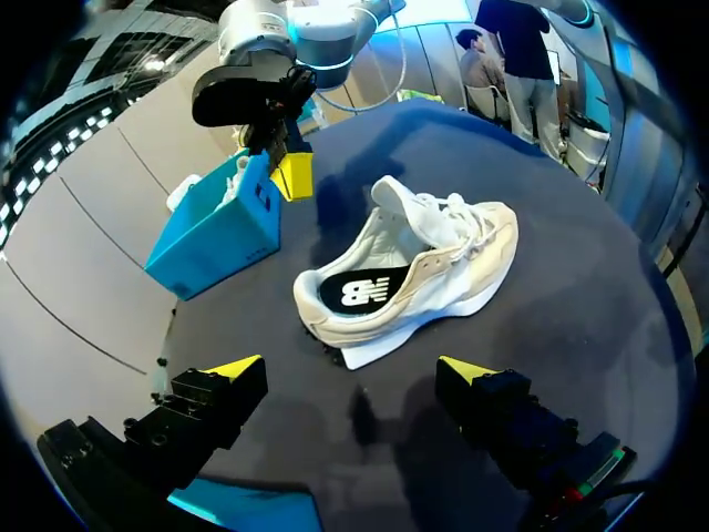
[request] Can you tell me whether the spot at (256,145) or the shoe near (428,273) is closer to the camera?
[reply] The shoe near (428,273).
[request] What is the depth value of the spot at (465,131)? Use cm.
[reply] 49.3 centimetres.
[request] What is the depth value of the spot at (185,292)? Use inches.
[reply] 17.6 inches.
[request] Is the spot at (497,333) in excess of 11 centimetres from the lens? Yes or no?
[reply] Yes.
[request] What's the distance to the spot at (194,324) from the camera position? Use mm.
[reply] 410 millimetres.
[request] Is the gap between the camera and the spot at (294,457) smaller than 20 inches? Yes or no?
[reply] Yes.
